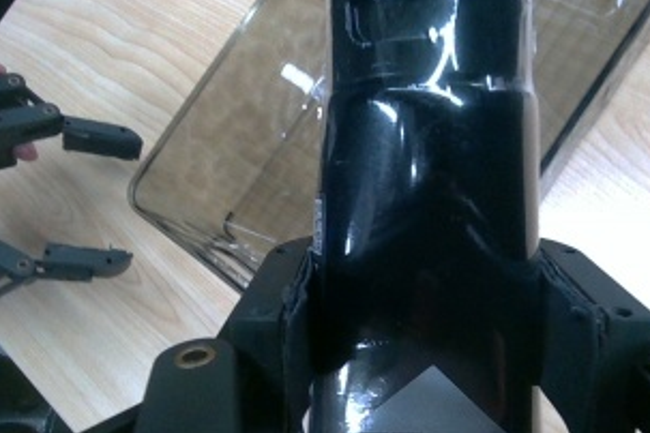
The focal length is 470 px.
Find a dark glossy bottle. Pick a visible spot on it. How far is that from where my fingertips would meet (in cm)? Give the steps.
Where the fingertips would meet: pixel (417, 273), depth ≈ 11.2 cm
Dark glossy bottle: pixel (427, 341), depth ≈ 7.9 cm
Ahead = object depth - fingertip depth = 7.9 - 11.2 = -3.3 cm
Right of the fingertips ≈ -0.1 cm
Down from the fingertips ≈ 1.0 cm
Straight-line distance = sqrt(ahead^2 + right^2 + down^2) = sqrt((-3.3)^2 + (-0.1)^2 + 1.0^2) = 3.4 cm
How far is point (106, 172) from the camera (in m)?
0.321
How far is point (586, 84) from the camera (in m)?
0.246
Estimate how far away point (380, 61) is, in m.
0.080
